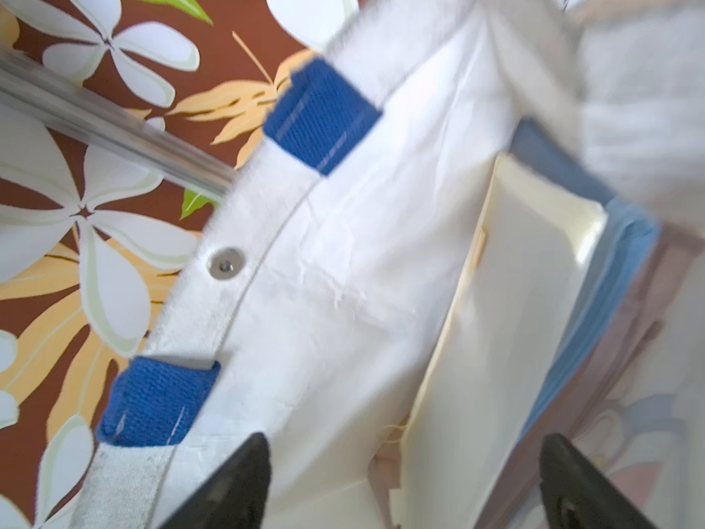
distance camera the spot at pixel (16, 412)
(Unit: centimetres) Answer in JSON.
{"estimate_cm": 33.3}
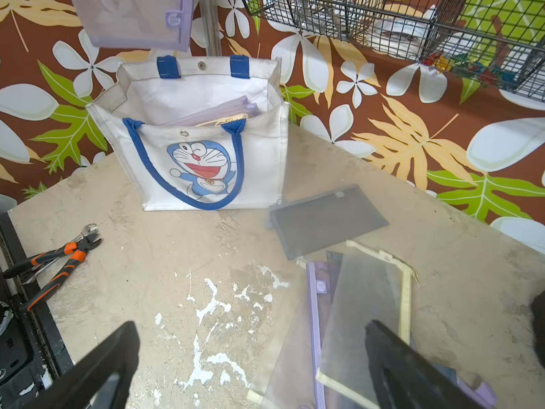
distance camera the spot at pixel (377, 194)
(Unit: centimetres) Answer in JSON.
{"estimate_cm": 56.6}
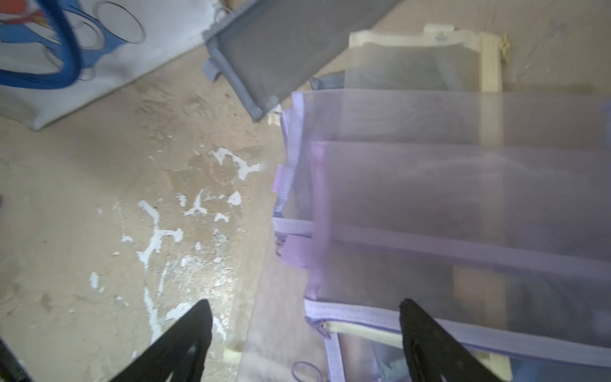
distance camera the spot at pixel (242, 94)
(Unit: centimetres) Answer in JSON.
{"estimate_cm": 23.1}
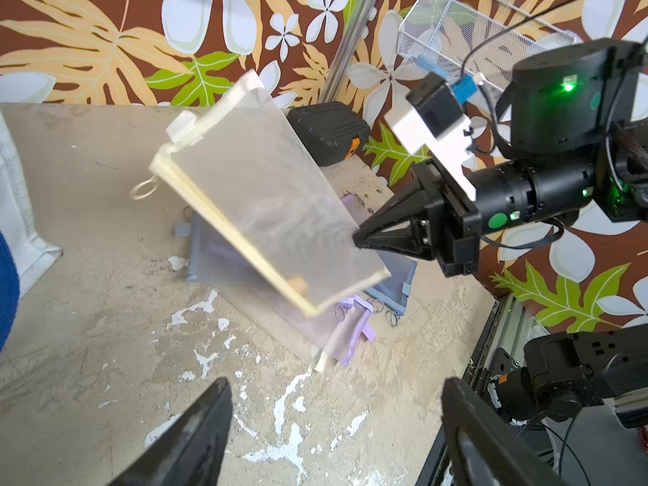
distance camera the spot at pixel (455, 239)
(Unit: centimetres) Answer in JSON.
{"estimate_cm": 22.0}
